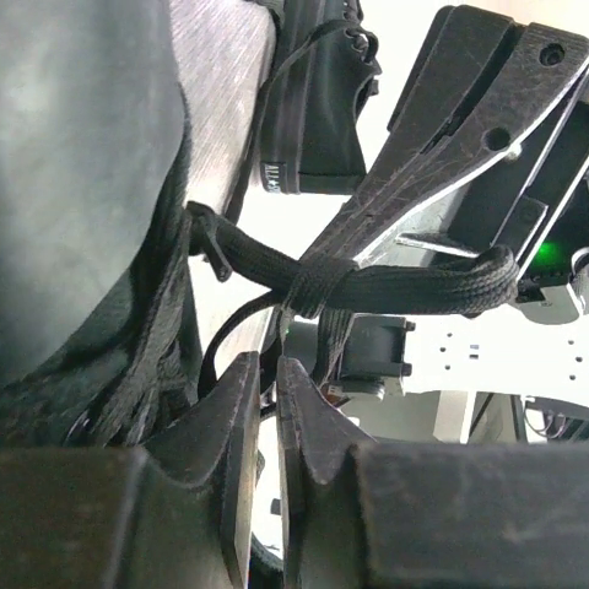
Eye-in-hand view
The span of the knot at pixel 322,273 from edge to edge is 11 mm.
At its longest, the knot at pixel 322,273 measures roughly 19 mm.
